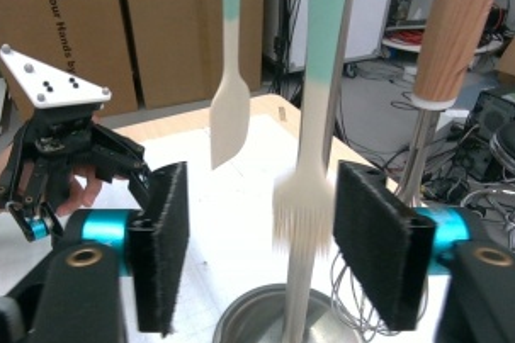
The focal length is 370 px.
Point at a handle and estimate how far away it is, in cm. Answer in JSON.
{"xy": [447, 24], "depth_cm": 12.9}
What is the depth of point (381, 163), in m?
1.76
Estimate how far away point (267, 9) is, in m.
2.28
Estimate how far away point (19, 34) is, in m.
1.72
